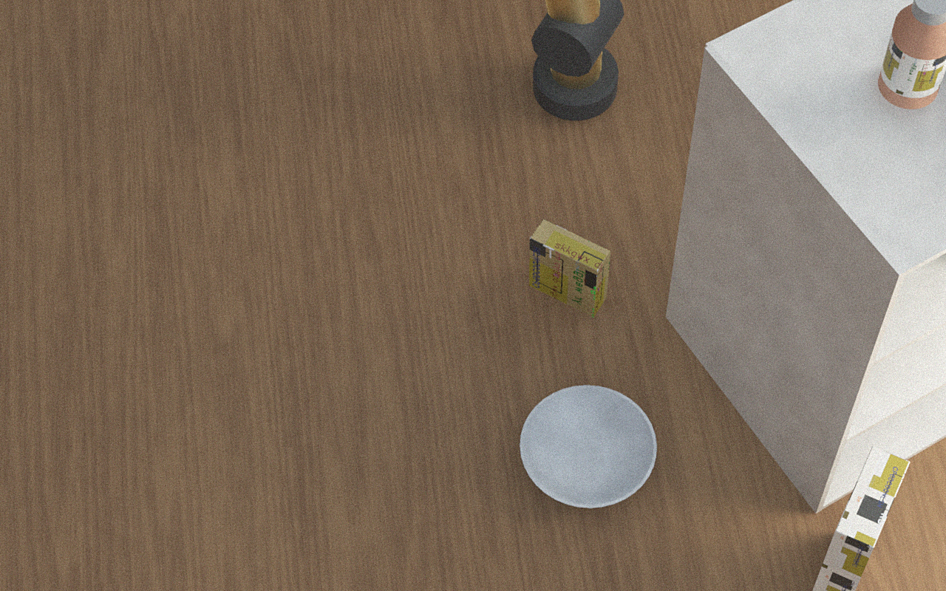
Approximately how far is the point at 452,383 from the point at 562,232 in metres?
0.191

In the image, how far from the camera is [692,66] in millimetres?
2036

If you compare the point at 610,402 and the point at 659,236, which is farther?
the point at 659,236

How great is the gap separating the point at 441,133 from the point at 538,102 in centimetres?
11.5

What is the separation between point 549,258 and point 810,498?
35.2 centimetres

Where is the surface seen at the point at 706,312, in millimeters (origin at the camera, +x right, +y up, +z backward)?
(229, -17, -1760)

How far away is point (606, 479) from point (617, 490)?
19 millimetres

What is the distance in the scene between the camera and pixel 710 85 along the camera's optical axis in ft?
4.964

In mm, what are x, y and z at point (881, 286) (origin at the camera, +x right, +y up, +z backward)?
(321, 7, -1406)

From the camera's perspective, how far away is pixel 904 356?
1.663 m

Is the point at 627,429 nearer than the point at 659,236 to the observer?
Yes

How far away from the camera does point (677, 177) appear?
1.957 metres

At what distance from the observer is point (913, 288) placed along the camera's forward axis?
1.533 metres

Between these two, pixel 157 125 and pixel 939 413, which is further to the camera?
pixel 157 125

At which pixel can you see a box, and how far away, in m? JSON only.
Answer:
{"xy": [862, 521], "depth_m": 1.537}

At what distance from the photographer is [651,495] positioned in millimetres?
1760

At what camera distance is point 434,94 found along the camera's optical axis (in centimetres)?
202.2

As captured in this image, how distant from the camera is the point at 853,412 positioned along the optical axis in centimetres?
156.9
